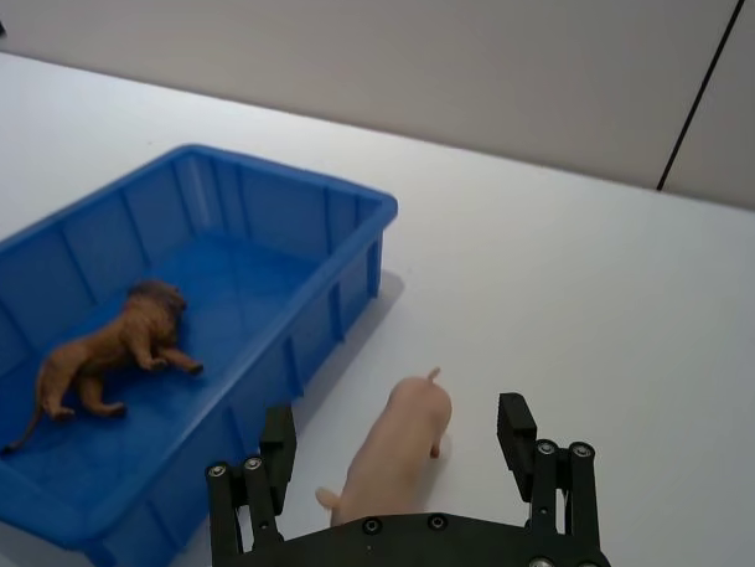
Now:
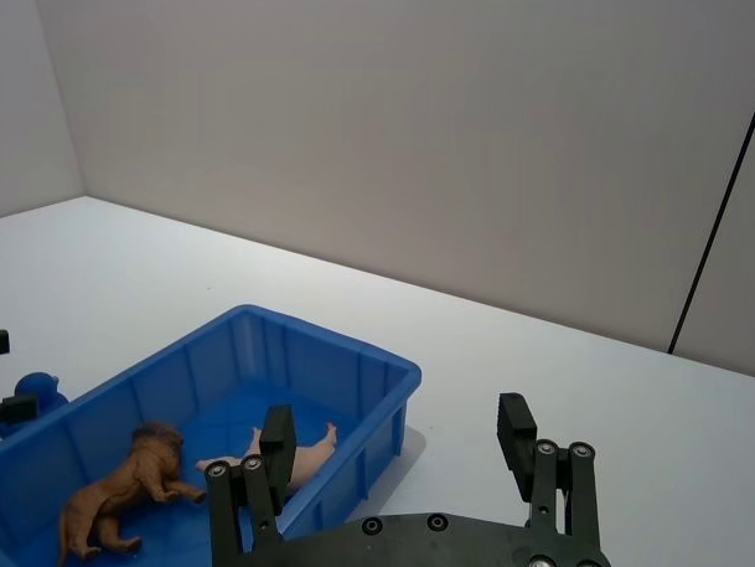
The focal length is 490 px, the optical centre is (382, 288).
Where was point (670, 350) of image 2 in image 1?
[659, 186]
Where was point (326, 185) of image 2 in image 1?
[277, 16]
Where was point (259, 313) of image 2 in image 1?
[206, 153]
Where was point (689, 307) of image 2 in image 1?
[684, 137]
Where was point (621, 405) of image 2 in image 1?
[608, 241]
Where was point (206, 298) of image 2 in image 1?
[149, 155]
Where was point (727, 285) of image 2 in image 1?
[727, 109]
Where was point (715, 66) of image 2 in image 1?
out of view
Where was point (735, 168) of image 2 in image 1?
out of view
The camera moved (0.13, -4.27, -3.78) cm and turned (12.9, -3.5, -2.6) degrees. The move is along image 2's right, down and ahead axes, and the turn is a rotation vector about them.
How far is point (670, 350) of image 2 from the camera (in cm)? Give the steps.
Match in image 1: (659, 186)
Lens distortion: small
Without the rotation = (659, 186) rotated by (-12.9, 3.5, 2.6) degrees = (696, 310)
Shift in y = 310 − 350 = -40 px
Pixels from centre = 310 − 288 = 22 px
Depth = (focal length × move down − pixels from centre × move ahead) / shift = (490 × (-4.27) − 22 × (-3.78)) / (-40) = (-2092.3 − (-83.16)) / (-40) = -2009.14 / (-40) = 50.2 cm
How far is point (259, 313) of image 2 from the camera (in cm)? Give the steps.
Match in image 1: (206, 153)
Lens distortion: small
Without the rotation = (206, 153) rotated by (-12.9, 3.5, 2.6) degrees = (248, 261)
Shift in y = 261 − 313 = -52 px
Pixels from centre = 261 − 288 = -27 px
Depth = (focal length × move down − pixels from centre × move ahead) / shift = (490 × (-4.27) − (-27) × (-3.78)) / (-52) = (-2092.3 − 102.06) / (-52) = -2194.36 / (-52) = 42.2 cm
